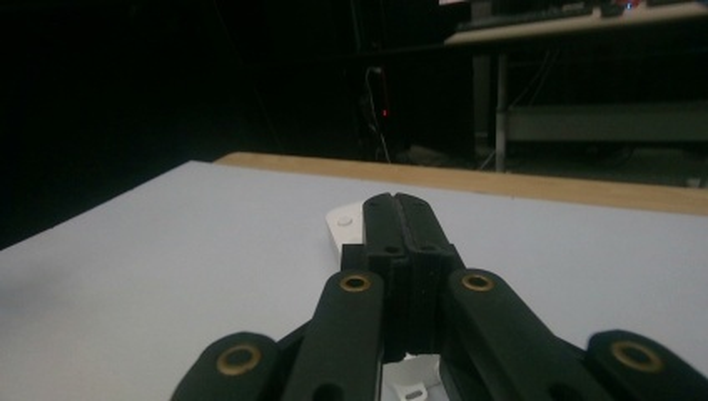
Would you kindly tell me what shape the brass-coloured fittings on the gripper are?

Round, like rings

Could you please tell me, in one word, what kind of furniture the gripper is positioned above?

Table

Please tell me the depth of point [600, 238] as seen from the camera. Report lengths in cm.

33 cm

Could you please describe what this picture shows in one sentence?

A black robotic gripper with closed fingers is held over a pale surface with a wooden edge, partly hiding a white object, in a dimly lit room.

depth check: point [303, 316] vs the point at [344, 224], which is farther

the point at [344, 224]

